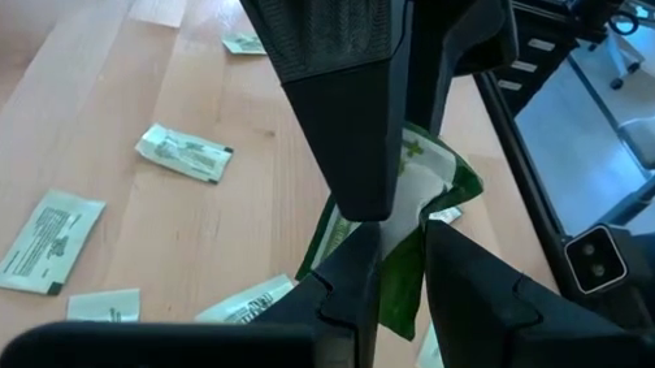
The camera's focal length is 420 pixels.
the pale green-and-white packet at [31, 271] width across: 3.7cm.
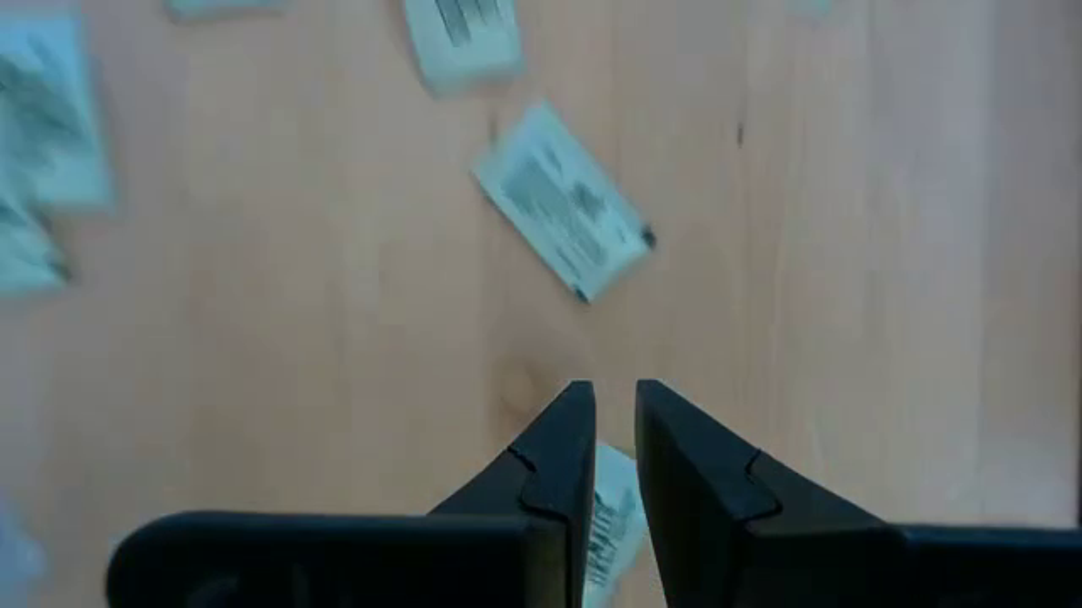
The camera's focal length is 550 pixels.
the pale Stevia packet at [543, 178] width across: 3.6cm.
